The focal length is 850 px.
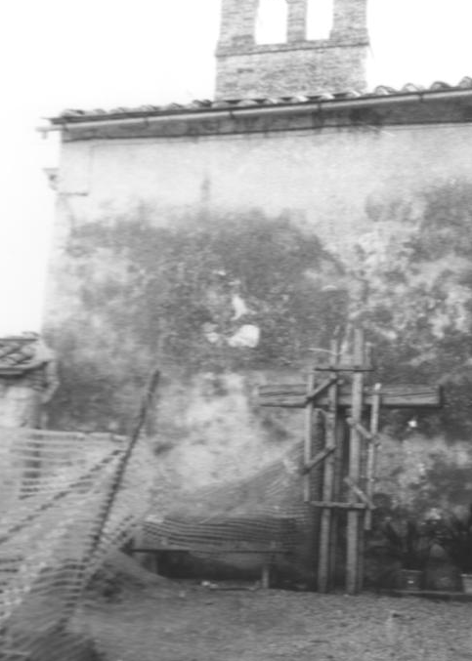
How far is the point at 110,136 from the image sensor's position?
33.5ft

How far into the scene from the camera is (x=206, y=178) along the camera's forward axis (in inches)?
384

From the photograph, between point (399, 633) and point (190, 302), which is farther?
point (190, 302)

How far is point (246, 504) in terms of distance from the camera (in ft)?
26.0

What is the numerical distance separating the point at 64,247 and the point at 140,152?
4.57 feet

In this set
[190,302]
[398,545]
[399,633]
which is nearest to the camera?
[399,633]

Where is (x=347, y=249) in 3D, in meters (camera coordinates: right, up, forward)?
(1.19, 0.85, 9.05)

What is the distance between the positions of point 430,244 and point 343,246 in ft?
3.02

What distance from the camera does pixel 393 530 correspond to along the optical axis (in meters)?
7.92

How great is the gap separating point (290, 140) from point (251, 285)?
5.59 ft

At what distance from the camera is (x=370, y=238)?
29.5 feet

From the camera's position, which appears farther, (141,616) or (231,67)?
(231,67)

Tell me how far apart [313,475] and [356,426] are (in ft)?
2.22

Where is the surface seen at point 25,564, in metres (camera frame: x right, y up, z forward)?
(-0.95, -1.07, 3.86)

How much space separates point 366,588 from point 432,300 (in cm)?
298

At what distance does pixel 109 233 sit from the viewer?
992 cm

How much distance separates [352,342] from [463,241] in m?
1.54

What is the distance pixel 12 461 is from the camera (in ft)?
12.4

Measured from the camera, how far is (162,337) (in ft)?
30.7

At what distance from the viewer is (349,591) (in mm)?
7570

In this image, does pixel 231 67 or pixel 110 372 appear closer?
pixel 110 372

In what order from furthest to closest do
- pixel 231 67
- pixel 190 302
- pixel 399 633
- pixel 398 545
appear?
pixel 231 67 → pixel 190 302 → pixel 398 545 → pixel 399 633

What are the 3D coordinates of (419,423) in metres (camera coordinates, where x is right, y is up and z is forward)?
(1.83, -0.92, 8.29)
